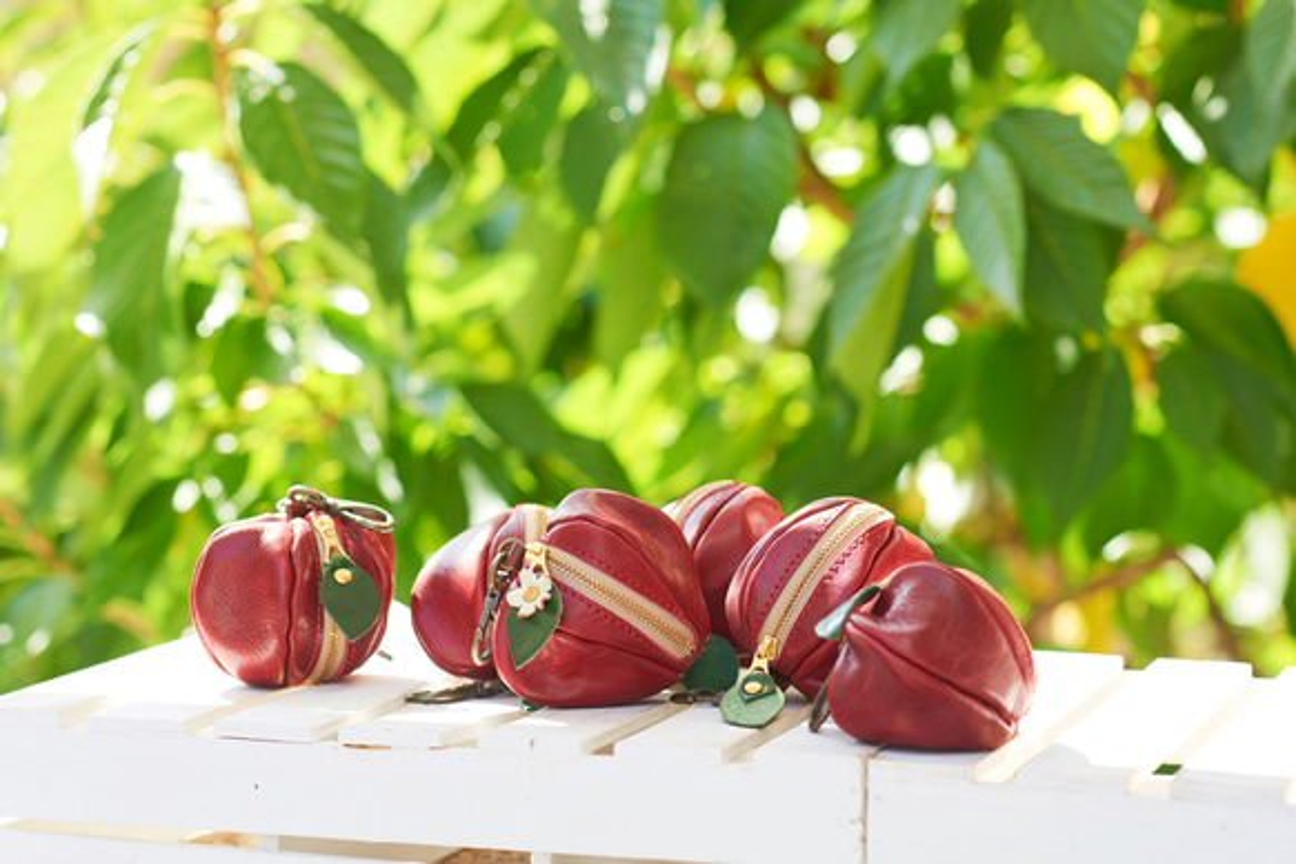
max dimension of the green leather leaf charm located at 532,629: 0.032 meters
est. length of the leather coin purse located at 805,596: 0.100 meters
required jaw opening for the red leather apple-shaped pouch located at 928,662: 0.071 meters
which nearer the green leather leaf charm located at 532,629 vs the blurred green leaf located at 876,283: the green leather leaf charm
object width the green leather leaf charm located at 532,629: 0.018 meters
